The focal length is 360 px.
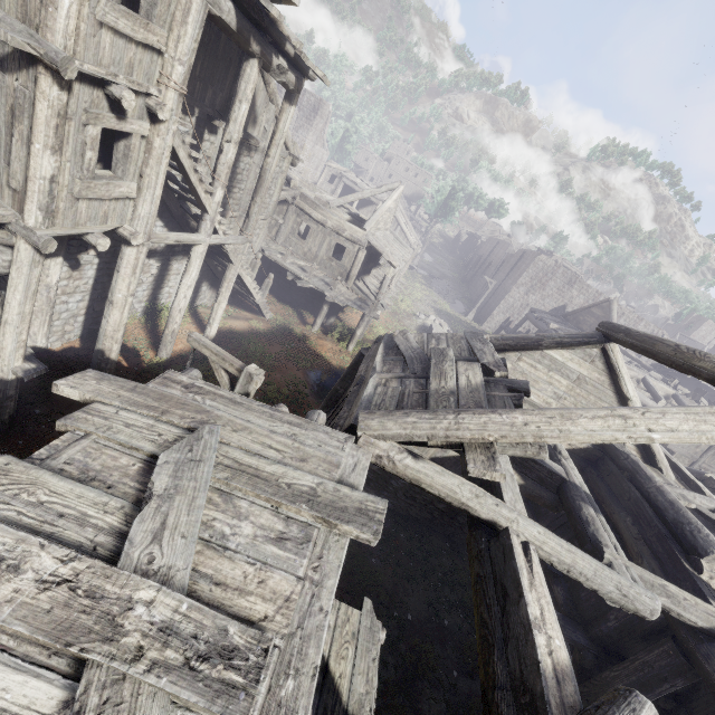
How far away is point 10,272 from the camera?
22.0 feet

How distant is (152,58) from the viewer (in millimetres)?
6789

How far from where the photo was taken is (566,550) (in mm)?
4938

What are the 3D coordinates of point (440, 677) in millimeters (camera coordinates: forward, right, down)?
(8258, 1923, 7393)

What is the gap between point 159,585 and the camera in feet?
7.85

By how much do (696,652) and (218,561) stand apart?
293 inches

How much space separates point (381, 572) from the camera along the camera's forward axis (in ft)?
32.0

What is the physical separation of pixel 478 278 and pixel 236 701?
55358 mm

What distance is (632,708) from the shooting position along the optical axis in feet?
9.96

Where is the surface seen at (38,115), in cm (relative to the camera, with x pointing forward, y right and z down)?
(570, -508, -386)

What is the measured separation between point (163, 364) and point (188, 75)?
8.32 metres

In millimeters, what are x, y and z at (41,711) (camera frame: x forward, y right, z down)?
(1860, -1642, 1840)

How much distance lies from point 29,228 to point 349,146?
66820mm

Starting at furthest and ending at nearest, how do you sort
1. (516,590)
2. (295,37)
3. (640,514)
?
(295,37)
(640,514)
(516,590)

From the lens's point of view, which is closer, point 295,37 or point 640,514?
point 640,514

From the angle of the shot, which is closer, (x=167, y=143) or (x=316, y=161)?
(x=167, y=143)

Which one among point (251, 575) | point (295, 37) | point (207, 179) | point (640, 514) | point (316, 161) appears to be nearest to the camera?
point (251, 575)

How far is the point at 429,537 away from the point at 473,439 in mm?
8307

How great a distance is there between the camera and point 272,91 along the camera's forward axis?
1289cm

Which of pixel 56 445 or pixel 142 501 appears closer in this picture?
pixel 142 501

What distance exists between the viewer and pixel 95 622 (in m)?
2.14

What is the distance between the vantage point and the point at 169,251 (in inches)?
509

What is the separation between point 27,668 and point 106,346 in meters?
9.18
